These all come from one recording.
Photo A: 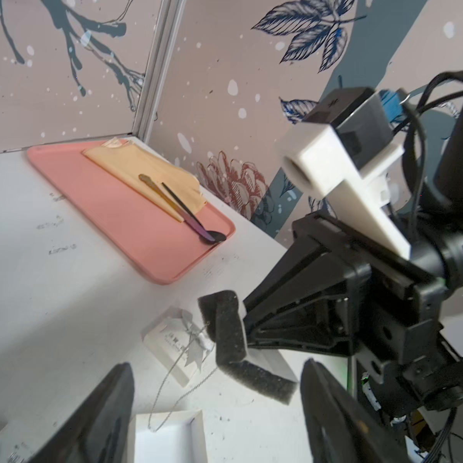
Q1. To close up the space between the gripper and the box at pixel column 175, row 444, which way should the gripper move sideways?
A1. left

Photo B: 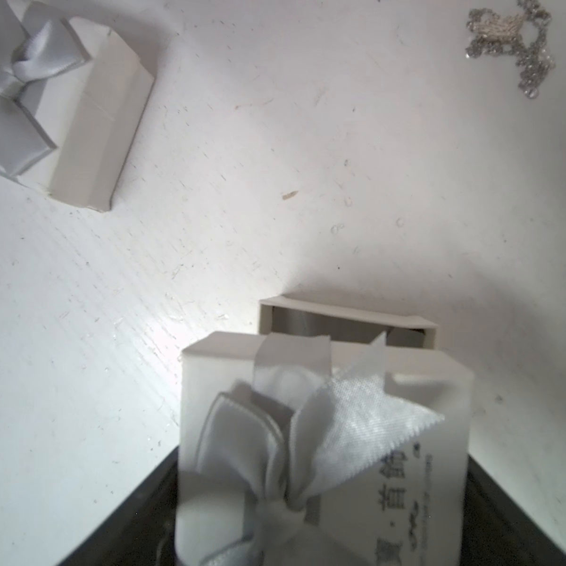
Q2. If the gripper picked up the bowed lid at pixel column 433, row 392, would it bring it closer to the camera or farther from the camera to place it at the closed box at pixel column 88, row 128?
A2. farther

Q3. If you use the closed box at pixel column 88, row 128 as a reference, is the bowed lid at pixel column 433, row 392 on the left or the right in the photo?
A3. right

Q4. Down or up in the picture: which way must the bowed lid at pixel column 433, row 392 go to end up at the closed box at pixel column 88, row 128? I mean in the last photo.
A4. up

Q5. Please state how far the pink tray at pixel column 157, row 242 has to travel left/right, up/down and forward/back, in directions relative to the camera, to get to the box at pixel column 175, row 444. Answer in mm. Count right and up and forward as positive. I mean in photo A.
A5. 65, -187, -203

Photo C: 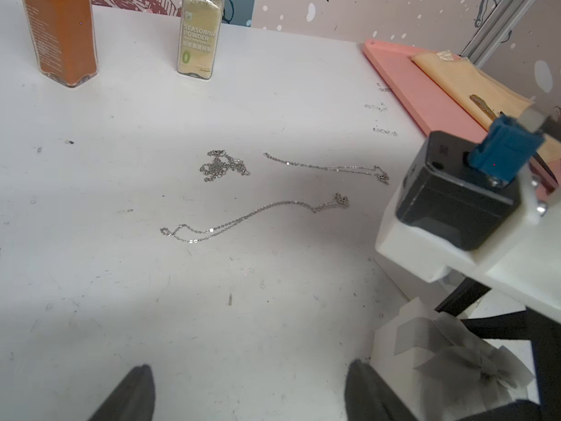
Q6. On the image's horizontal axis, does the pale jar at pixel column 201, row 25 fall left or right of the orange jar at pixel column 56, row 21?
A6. right

